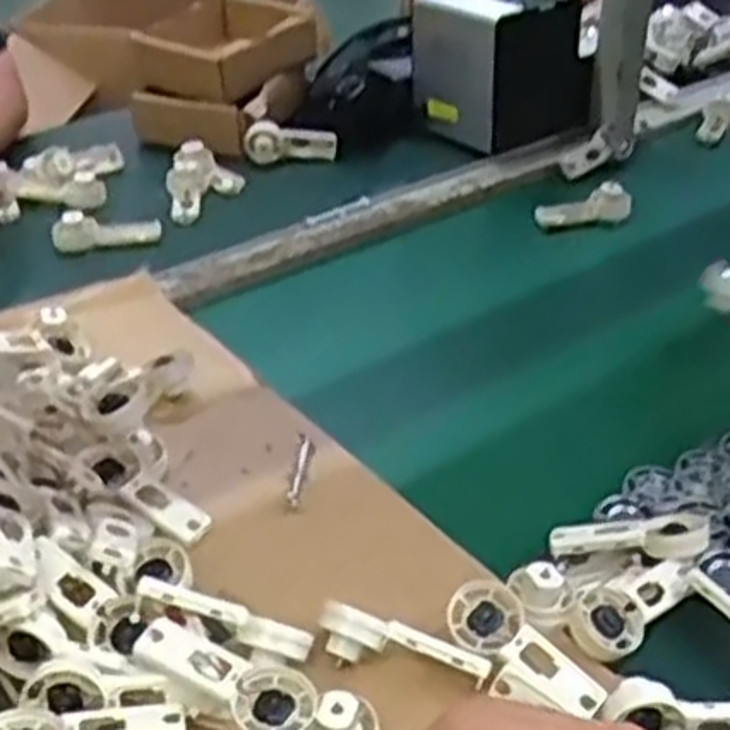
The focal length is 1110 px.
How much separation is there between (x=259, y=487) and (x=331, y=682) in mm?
169

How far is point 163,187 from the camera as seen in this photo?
1085 mm

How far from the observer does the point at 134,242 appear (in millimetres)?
1017

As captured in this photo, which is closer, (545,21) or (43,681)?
(43,681)

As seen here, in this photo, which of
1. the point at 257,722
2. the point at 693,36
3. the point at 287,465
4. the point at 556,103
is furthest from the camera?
the point at 693,36

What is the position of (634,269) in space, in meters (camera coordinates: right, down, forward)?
(0.271, -0.095, 1.109)

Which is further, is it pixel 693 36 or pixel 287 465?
pixel 693 36

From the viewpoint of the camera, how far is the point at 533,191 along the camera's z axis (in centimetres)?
112.0

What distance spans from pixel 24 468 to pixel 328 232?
431mm

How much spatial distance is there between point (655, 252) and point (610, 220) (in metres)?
0.063

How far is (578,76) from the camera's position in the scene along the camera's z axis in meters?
1.187

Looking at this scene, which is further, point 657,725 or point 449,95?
point 449,95

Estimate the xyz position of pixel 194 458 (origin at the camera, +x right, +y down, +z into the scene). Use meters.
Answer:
(-0.113, 0.062, 0.739)

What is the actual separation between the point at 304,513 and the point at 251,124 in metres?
0.562

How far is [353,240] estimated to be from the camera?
41.48 inches

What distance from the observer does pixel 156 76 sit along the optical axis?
1178mm

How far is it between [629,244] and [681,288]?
78mm

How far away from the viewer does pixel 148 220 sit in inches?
40.49

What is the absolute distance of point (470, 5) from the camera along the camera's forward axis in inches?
42.27

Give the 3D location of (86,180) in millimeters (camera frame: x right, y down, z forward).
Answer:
(-264, -175, 1079)

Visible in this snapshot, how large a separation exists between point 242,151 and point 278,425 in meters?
0.473

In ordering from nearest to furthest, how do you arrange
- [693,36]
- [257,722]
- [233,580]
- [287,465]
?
[257,722] < [233,580] < [287,465] < [693,36]

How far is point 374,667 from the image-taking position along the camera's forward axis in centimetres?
57.7
